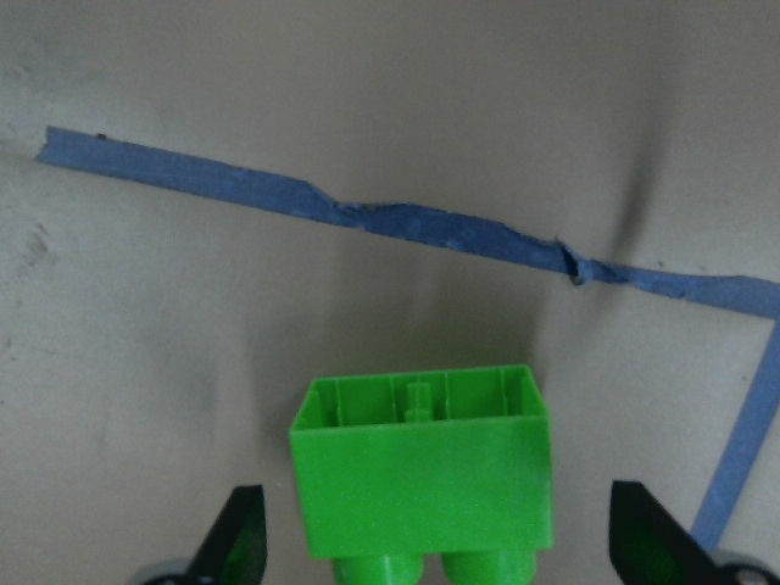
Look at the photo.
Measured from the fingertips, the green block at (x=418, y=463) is 0.030 meters away.
